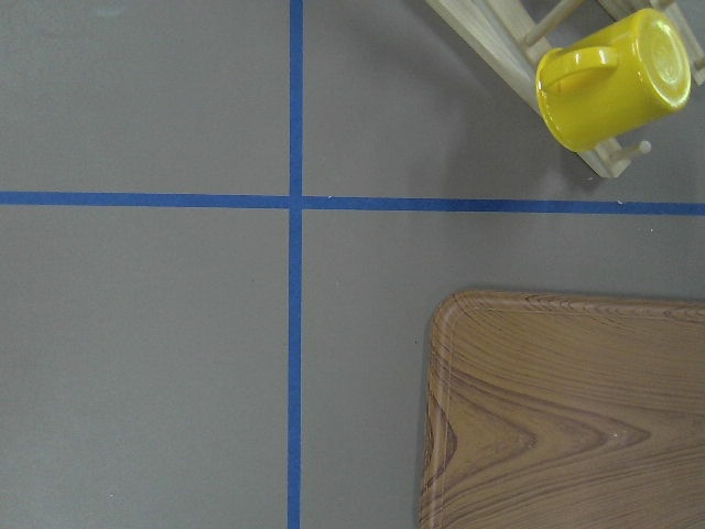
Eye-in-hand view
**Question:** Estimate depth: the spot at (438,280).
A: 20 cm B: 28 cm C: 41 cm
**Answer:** C

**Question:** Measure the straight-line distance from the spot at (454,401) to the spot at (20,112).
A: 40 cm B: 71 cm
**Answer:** A

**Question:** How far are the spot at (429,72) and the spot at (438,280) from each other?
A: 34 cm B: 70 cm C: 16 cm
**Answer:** C

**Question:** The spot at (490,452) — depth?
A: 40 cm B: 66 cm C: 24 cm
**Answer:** A

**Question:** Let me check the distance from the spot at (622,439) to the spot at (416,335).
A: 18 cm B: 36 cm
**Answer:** A

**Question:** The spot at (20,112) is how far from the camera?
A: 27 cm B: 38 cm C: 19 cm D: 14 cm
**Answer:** B

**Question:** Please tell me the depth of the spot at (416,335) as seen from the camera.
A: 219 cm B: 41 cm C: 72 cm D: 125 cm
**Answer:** B

